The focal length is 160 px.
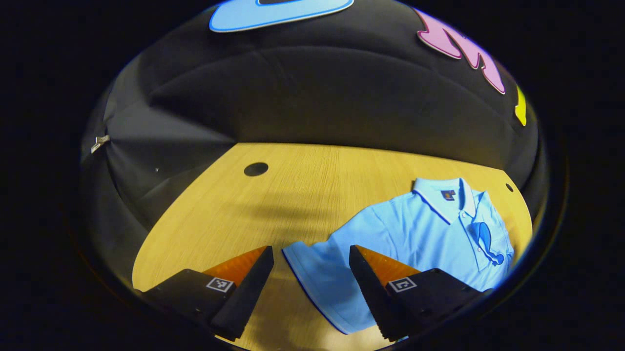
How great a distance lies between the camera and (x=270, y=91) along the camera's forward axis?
0.799 feet

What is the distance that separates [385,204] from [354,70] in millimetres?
260

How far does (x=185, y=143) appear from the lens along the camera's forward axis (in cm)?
30.7

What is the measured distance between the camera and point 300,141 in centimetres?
36.2

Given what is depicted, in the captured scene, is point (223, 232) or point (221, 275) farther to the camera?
point (223, 232)

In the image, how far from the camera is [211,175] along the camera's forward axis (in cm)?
28.9

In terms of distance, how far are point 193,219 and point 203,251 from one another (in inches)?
2.85

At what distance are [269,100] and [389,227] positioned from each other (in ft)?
1.06

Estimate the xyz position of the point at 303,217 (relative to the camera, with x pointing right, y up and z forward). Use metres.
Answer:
(-0.011, -0.063, 0.218)

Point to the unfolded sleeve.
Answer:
(322,273)

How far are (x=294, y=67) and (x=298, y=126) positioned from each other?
151mm

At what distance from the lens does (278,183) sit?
0.28 m

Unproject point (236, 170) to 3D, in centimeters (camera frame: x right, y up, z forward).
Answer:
(-15.9, 1.8, 30.1)

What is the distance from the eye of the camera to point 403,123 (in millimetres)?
270

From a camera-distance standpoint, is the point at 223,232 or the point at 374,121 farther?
the point at 374,121

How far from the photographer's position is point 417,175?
287mm

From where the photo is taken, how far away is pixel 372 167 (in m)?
0.31
